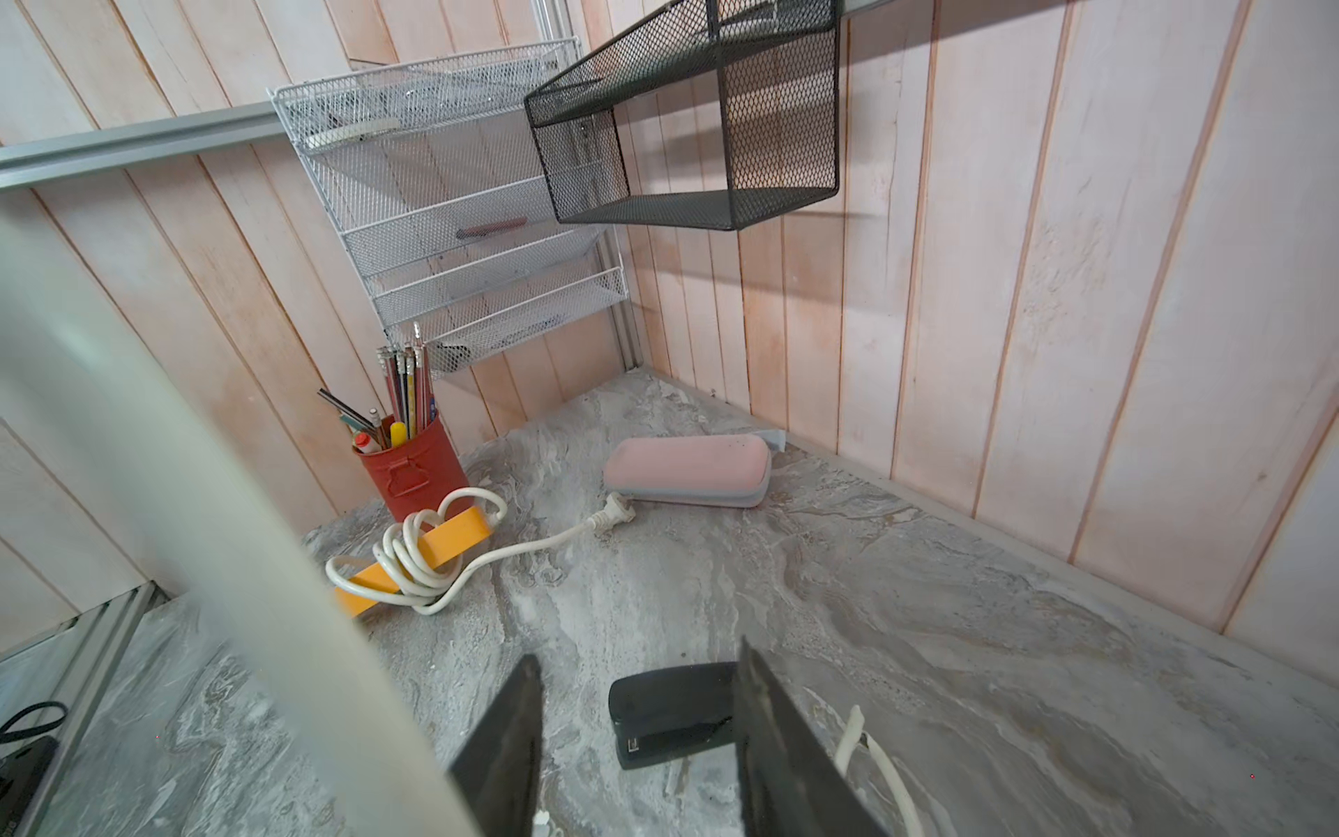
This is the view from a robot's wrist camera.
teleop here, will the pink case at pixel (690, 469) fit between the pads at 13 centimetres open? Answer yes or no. yes
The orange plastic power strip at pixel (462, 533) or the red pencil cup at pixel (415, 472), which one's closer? the orange plastic power strip
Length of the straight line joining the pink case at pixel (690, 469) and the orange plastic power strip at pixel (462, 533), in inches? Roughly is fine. 9 inches
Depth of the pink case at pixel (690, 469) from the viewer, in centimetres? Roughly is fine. 47 centimetres
